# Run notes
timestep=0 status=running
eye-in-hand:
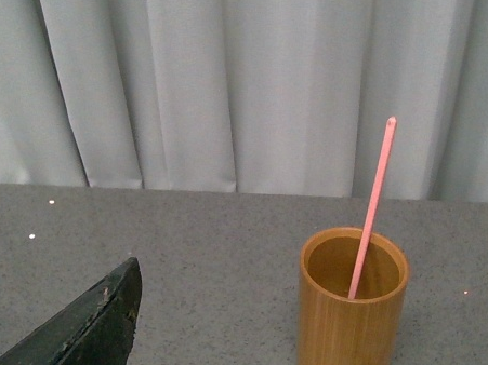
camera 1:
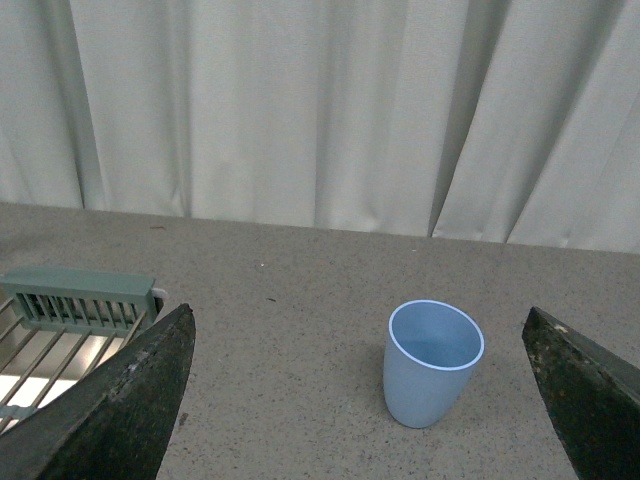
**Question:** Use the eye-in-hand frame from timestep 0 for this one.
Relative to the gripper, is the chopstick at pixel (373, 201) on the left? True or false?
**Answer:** False

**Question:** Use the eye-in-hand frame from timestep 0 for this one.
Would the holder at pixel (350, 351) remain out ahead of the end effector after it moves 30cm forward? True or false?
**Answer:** False

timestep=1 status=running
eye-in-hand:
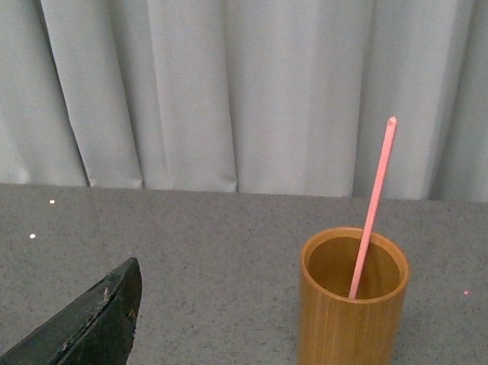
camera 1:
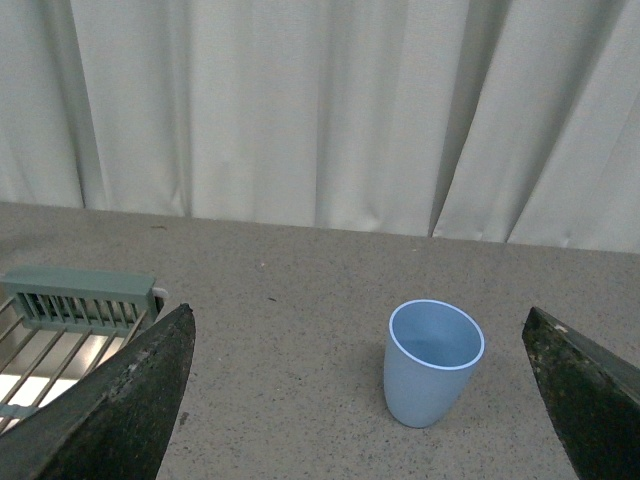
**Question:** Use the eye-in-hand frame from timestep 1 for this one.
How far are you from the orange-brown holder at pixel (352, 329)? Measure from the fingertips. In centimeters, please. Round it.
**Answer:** 23cm

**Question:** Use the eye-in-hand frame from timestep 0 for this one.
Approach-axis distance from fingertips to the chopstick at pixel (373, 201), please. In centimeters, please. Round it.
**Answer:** 21cm

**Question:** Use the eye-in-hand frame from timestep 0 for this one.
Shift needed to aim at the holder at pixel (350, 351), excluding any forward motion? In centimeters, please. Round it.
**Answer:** Right 5cm, then down 21cm

